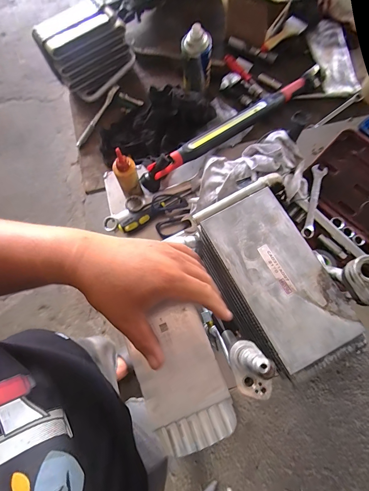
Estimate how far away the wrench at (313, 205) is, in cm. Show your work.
Edges: (319, 165), (303, 237)
Real span across the line of sight ≈ 15.1 cm
Span in pixels = √((319 - 303)² + (237 - 165)²) = 74 px
Focal length ≈ 290 px
Depth = focal length · real span / span in pixels = 290 · 15.1 / 74 = 59.2 cm
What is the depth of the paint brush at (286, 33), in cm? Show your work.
Edges: (265, 51), (298, 19)
Real span across the line of sight ≈ 12.6 cm
Span in pixels = √((298 - 265)² + (51 - 19)²) = 46 px
Depth = focal length · real span / span in pixels = 290 · 12.6 / 46 = 79.4 cm
